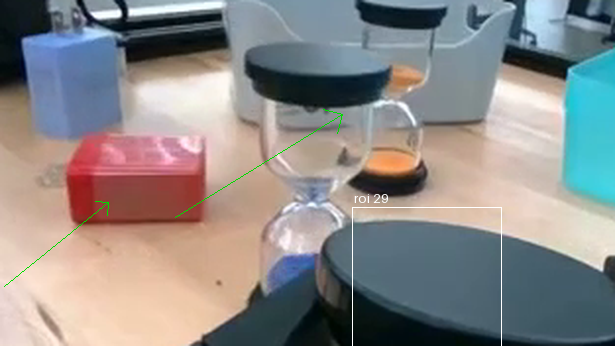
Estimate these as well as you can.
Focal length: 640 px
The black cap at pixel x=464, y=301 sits 3 inches from the camera.
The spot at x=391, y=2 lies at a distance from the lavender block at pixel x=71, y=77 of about 8 inches.
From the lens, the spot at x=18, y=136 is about 16 inches away.
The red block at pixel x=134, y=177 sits 12 inches from the camera.
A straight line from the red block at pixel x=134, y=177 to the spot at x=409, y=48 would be 6 inches long.
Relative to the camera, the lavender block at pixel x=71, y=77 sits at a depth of 15 inches.
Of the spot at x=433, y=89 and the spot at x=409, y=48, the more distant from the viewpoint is the spot at x=433, y=89.
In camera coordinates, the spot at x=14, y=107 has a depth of 18 inches.
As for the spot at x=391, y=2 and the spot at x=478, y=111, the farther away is the spot at x=478, y=111.
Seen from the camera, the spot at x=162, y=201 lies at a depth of 12 inches.
